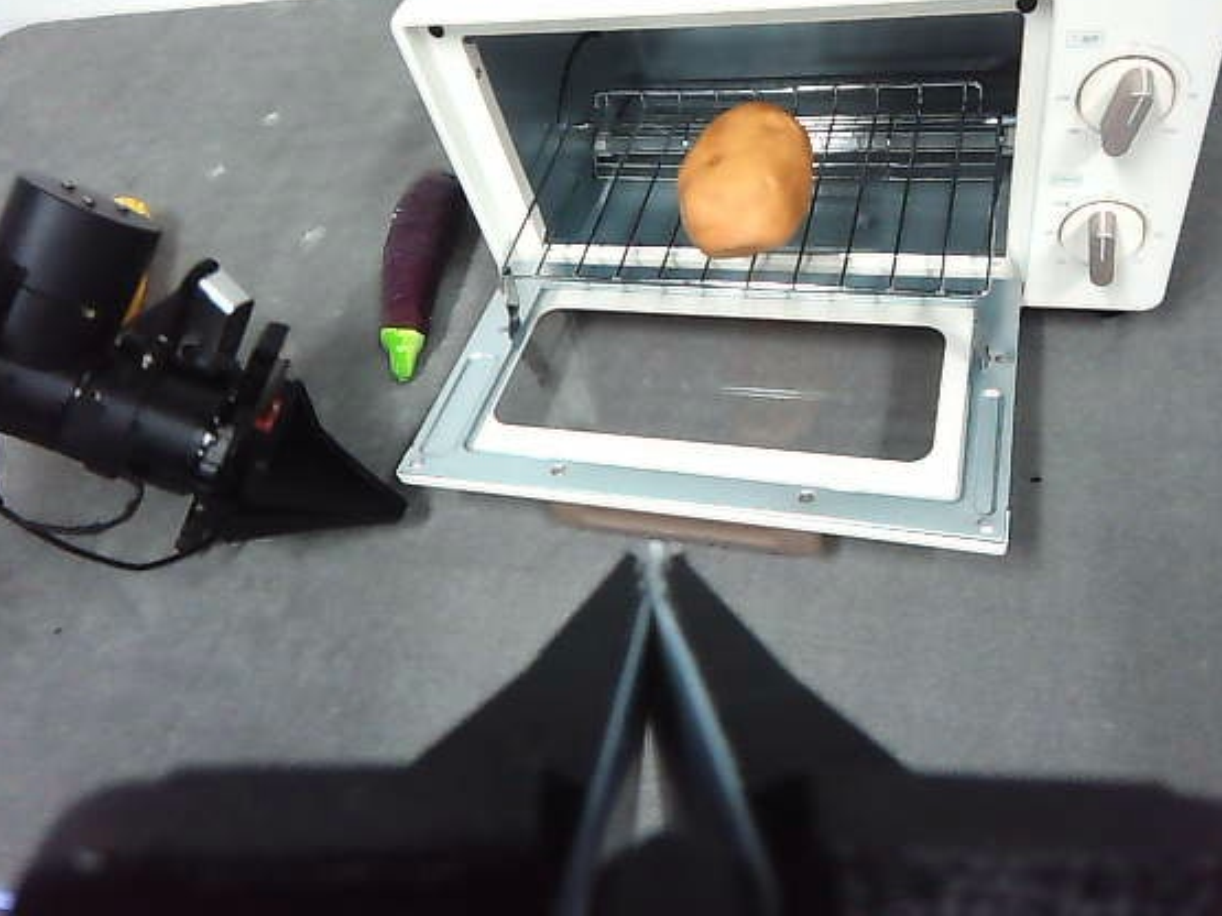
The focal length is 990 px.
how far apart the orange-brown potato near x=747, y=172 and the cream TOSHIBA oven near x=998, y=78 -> 0.224 metres
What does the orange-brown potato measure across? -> 0.063 metres, roughly.
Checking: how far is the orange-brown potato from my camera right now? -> It's roughly 0.454 metres from the lens.
